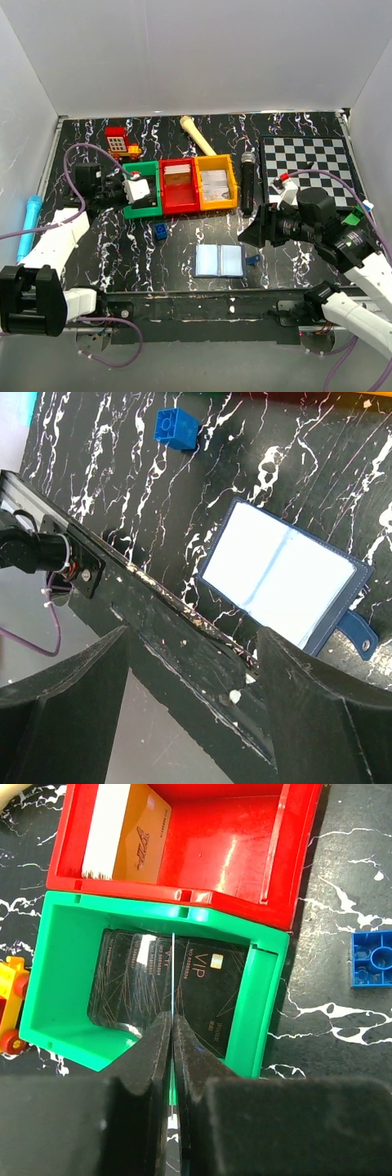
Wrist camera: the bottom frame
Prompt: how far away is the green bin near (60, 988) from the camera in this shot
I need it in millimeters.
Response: approx. 263 mm

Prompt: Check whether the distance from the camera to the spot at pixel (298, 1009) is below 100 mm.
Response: no

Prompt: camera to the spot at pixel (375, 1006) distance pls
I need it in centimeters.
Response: approx. 22.5 cm

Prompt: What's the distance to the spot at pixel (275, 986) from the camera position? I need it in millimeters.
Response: approx. 220 mm

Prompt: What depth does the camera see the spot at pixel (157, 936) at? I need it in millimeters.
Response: approx. 272 mm

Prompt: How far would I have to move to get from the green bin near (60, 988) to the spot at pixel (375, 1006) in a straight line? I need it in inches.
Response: approx. 9.5 in

